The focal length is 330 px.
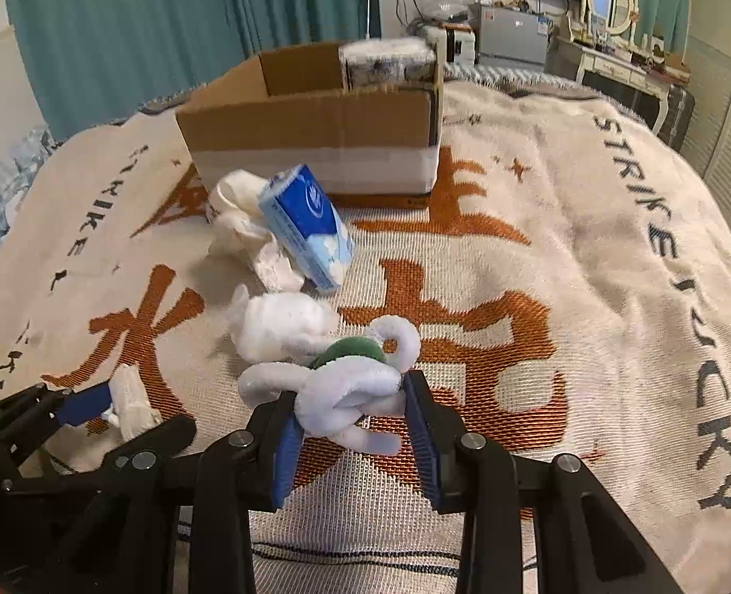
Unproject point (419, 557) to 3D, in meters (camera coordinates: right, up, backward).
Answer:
(0.028, -0.133, -0.127)

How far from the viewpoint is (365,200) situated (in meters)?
0.266

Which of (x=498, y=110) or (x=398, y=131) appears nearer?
(x=398, y=131)

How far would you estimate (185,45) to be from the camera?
1.058 metres

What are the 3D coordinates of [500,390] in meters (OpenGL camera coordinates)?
(0.070, -0.048, -0.155)

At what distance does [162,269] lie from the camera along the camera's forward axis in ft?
0.848

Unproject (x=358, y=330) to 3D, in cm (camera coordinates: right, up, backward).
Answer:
(-0.4, -2.0, -19.5)

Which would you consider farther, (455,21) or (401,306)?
(455,21)

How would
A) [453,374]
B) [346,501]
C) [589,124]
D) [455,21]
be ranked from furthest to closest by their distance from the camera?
[455,21]
[589,124]
[453,374]
[346,501]

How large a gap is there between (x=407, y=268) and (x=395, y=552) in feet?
0.579

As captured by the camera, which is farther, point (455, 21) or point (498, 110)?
point (455, 21)

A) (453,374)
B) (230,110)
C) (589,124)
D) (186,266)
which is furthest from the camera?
(589,124)

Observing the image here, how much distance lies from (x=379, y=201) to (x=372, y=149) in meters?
0.052

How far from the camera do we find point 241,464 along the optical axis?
0.221ft

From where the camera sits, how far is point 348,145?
0.220m

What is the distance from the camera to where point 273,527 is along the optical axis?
13.5cm

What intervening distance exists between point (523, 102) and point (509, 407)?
0.439 metres

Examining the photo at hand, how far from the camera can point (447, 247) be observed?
0.233 metres

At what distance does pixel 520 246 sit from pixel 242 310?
0.667 ft

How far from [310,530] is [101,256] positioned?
364 millimetres

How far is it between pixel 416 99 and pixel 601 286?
0.193 meters

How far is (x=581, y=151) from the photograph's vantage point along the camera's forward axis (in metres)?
0.289

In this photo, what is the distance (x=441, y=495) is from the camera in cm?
6.3
